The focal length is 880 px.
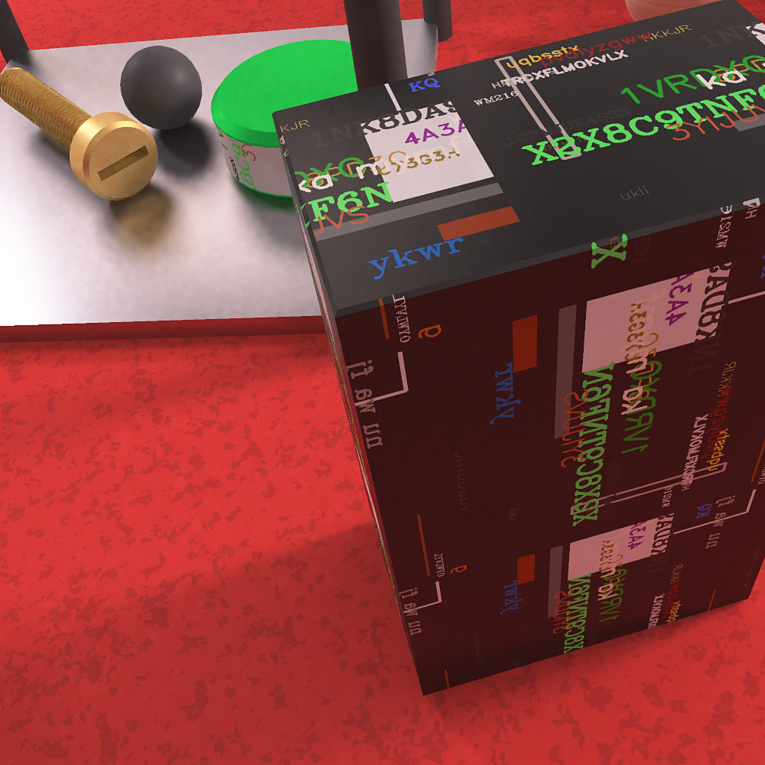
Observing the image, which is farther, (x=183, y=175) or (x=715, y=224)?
(x=183, y=175)

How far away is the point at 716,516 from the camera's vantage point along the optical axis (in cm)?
21.9

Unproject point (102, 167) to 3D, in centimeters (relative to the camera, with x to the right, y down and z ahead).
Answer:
(-12.6, -9.7, 39.7)

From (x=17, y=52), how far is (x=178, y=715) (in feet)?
1.398

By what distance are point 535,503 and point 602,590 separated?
55 millimetres

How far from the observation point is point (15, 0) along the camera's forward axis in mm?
605

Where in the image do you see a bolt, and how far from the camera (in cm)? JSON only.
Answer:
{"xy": [97, 141], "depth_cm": 39.0}

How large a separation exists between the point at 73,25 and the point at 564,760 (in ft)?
1.739

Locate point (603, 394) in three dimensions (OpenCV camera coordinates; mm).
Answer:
(43, 2, 171)

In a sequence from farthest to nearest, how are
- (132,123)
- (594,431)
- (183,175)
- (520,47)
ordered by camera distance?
(520,47)
(183,175)
(132,123)
(594,431)

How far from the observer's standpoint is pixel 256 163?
15.26 inches

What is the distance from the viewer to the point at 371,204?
0.155 meters

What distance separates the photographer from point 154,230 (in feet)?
1.310

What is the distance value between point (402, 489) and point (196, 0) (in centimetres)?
49.2

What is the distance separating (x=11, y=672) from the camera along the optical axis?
27.7cm

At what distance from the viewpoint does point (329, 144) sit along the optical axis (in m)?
0.169

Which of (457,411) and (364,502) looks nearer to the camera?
(457,411)

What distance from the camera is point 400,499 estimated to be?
18.0cm
